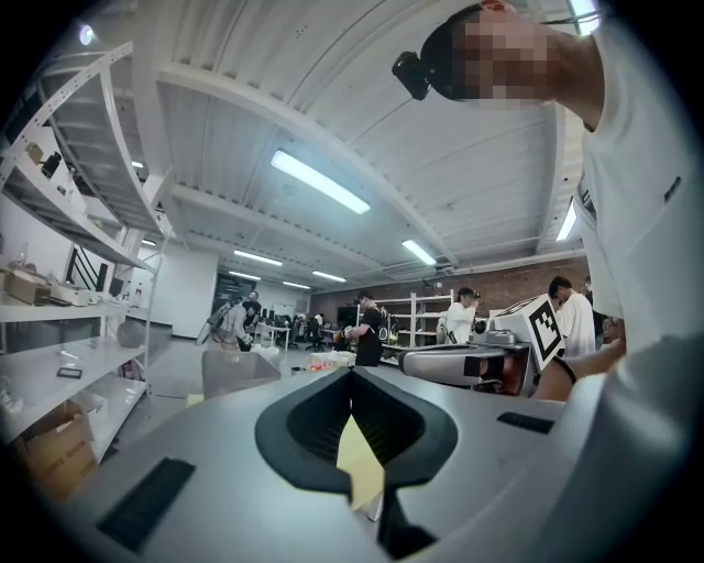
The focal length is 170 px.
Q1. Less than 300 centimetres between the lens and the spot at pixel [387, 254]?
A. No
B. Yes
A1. A

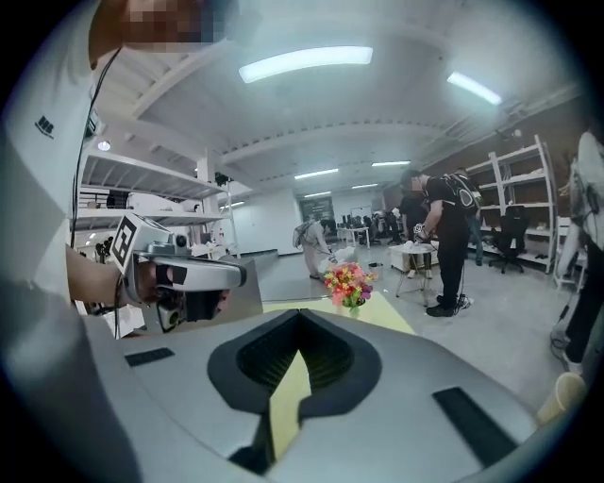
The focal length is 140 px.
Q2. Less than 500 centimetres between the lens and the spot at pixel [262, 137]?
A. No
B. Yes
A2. B

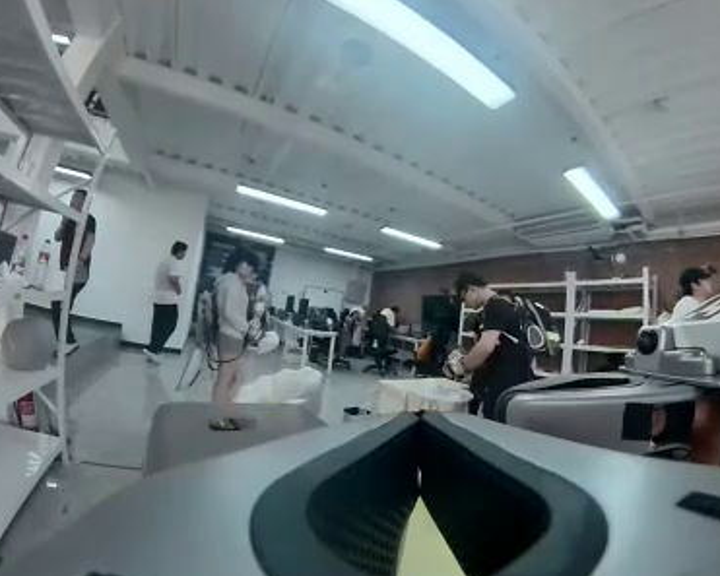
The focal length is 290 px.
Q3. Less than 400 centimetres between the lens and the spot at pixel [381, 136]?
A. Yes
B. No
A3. A

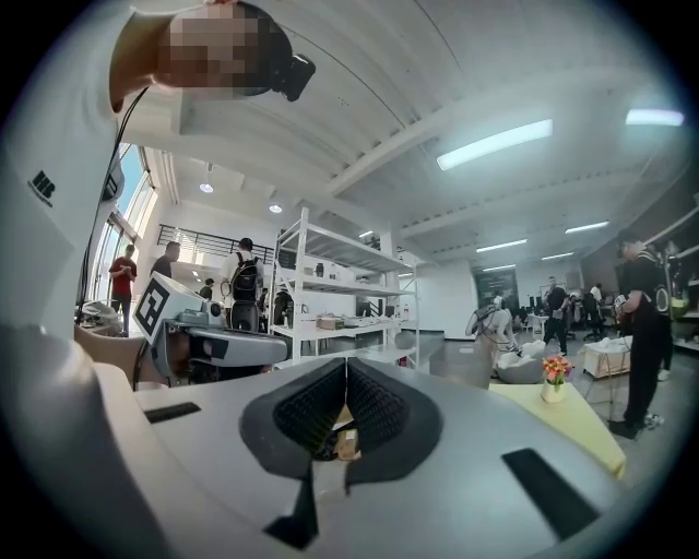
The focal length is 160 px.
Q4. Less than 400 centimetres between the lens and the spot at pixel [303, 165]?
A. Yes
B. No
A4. A

